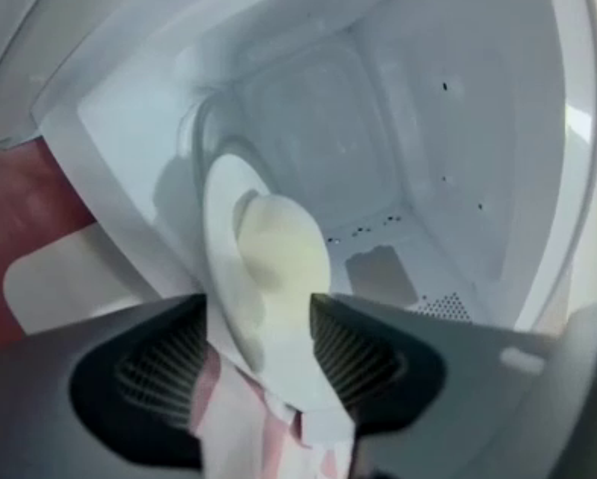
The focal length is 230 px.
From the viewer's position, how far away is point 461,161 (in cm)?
20.2

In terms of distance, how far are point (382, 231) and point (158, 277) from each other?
0.326 meters

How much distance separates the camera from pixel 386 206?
0.379 metres

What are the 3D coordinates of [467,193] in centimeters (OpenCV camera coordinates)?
(17.7, -3.8, 21.7)

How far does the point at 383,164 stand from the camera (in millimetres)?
340

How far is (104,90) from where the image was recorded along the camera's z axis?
0.054 m

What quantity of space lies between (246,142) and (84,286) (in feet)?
0.662

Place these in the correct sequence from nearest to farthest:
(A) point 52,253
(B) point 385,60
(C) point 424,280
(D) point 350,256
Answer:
1. (A) point 52,253
2. (B) point 385,60
3. (C) point 424,280
4. (D) point 350,256

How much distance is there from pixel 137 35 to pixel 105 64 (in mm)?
16

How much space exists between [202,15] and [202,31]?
0.015 meters

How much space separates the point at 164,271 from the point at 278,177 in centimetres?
25.6

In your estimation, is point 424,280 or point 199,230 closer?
point 199,230

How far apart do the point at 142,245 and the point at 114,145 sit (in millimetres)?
48

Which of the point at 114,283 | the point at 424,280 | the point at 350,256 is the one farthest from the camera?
the point at 350,256

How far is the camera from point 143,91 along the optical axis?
0.080 m

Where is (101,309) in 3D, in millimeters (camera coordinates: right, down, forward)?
(-96, 41, 92)

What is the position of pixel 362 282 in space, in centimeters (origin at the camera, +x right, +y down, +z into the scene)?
(8.3, 5.6, 30.7)

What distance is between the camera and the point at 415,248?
1.021ft

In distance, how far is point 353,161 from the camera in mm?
334

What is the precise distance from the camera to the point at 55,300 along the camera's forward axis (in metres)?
0.070

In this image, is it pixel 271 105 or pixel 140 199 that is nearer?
pixel 140 199

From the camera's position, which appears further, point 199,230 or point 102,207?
point 199,230

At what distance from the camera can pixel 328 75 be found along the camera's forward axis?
257mm
